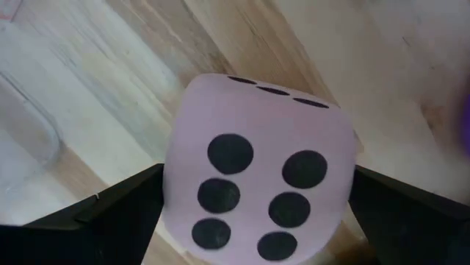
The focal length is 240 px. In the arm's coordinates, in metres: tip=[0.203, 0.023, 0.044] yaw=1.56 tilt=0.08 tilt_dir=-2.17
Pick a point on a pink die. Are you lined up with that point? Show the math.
Pink die: pixel (261, 169)
Where the gripper would land: (258, 176)
Error right in the picture ≈ 0.000 m
Error up in the picture ≈ 0.013 m
Picture right, in the arm's axes = (cos(yaw), sin(yaw)) = (cos(1.56), sin(1.56)) = (0.011, 1.000)
Picture up, in the arm's axes = (-sin(yaw), cos(yaw)) = (-1.000, 0.011)
Move = error right × picture right + error up × picture up = 0.000 × (0.011, 1.000) + 0.013 × (-1.000, 0.011) = (-0.013, 0.000) m
New position = tip + move = (0.203, 0.023) + (-0.013, 0.000) = (0.190, 0.023) m
Distance to move = √((-0.013)² + 0.000²) = 0.013 m
Lined up (within 0.02 m)? 0.013 < 0.02, so yes
